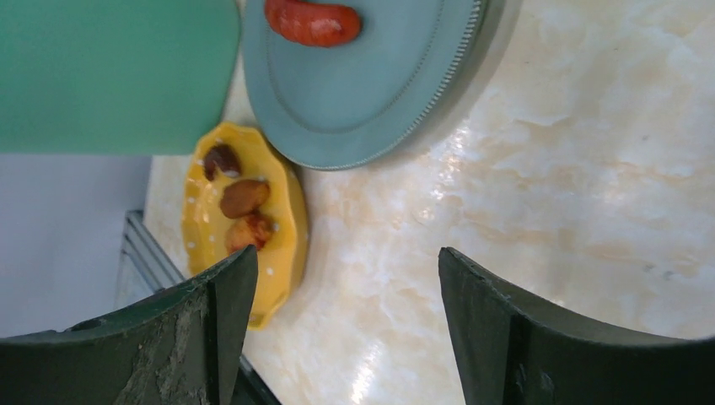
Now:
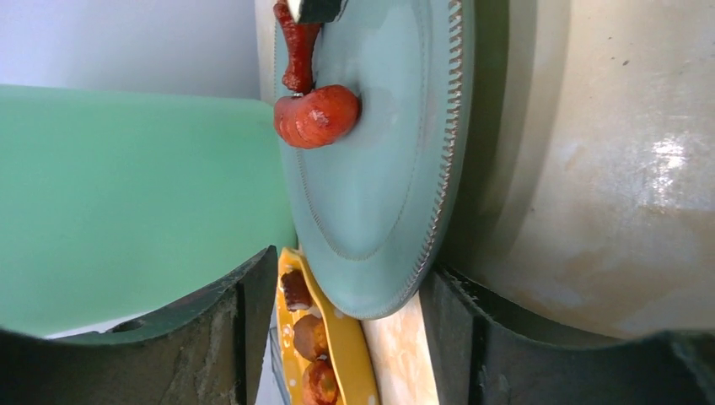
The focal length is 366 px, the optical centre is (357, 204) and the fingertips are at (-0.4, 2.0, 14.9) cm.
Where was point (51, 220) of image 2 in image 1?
out of view
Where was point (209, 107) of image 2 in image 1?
out of view
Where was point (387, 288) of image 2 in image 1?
[367, 149]
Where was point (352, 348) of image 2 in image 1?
[298, 199]
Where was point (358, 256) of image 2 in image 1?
[333, 131]
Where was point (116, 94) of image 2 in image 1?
out of view
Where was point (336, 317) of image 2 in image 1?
[290, 176]
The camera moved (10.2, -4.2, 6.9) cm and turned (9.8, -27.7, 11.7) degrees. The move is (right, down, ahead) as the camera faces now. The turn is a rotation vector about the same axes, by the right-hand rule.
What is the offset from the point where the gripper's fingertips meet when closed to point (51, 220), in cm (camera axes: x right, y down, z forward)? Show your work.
In image 1: out of view, so can't triangulate
Depth by eye ≈ 25.3 cm
Right of the camera ≈ -21.6 cm
Down from the camera ≈ 1.1 cm
Offset = (right, down, depth) − fingertips = (-21.6, 1.1, 25.3) − (-0.4, 2.0, 14.9) = (-21.2, -0.9, 10.4) cm
Would the fingertips close on that exact spot? no
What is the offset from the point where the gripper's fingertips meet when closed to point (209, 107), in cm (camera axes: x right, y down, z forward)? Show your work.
In image 1: out of view, so can't triangulate
Depth by eye ≈ 31.5 cm
Right of the camera ≈ -12.9 cm
Down from the camera ≈ -8.4 cm
Offset = (right, down, depth) − fingertips = (-12.9, -8.4, 31.5) − (-0.4, 2.0, 14.9) = (-12.5, -10.4, 16.6) cm
Would the fingertips close on that exact spot? no
